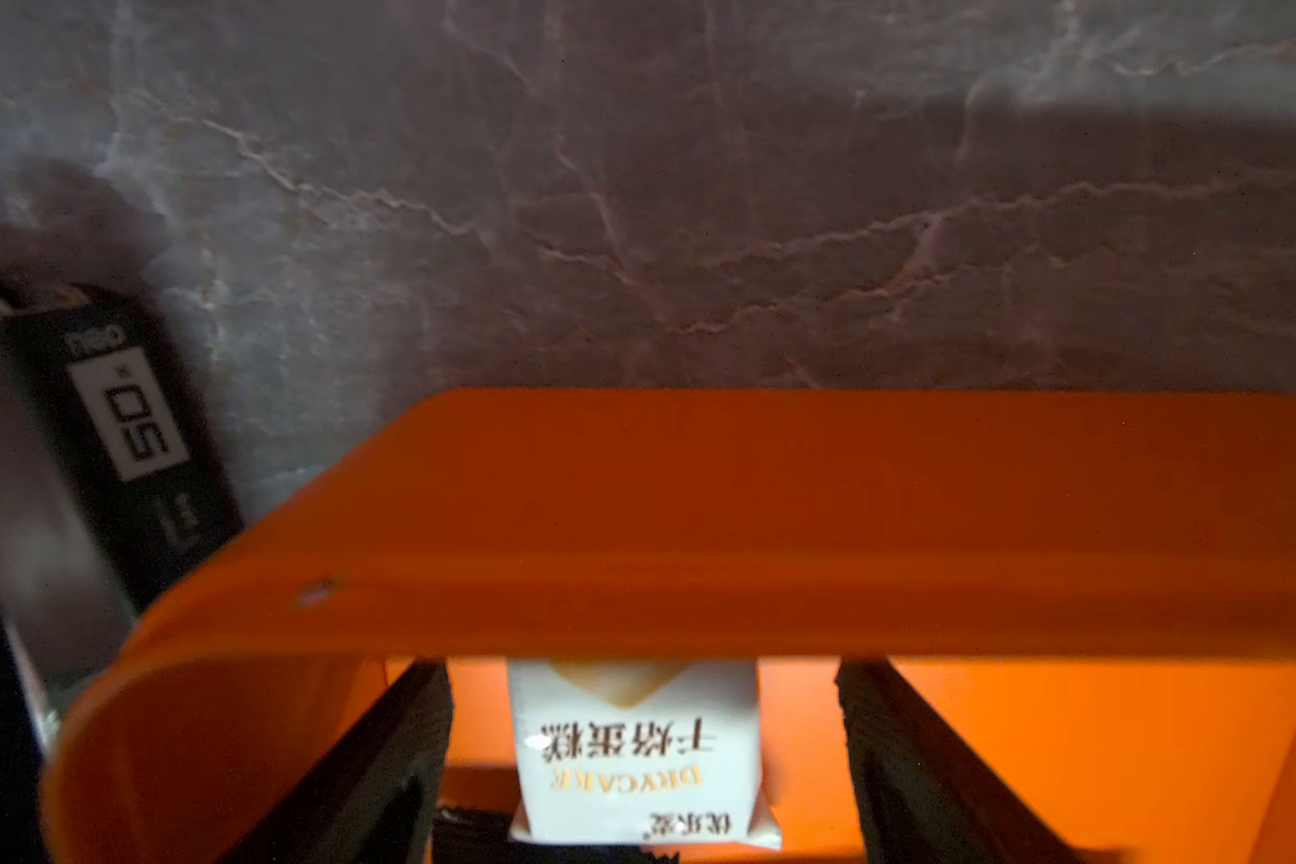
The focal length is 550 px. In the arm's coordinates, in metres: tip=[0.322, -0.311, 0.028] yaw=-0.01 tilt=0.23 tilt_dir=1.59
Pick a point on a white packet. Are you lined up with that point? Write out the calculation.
White packet: at (639, 737)
Where the gripper would land: (646, 683)
Offset right in the picture ≈ -0.001 m
Offset up in the picture ≈ -0.007 m
Picture right, in the arm's axes = (cos(yaw), sin(yaw)) = (cos(-0.01), sin(-0.01)) = (1.000, -0.010)
Picture up, in the arm's axes = (-sin(yaw), cos(yaw)) = (0.010, 1.000)
Move = offset right × picture right + offset up × picture up = -0.001 × (1.000, -0.010) + (-0.007) × (0.010, 1.000) = (-0.001, -0.007) m
Goal = tip + move = (0.322, -0.311) + (-0.001, -0.007) = (0.321, -0.318) m
Distance to move = √((-0.001)² + (-0.007)²) = 0.007 m
Lined up (within 0.02 m)? 0.007 < 0.02, so yes
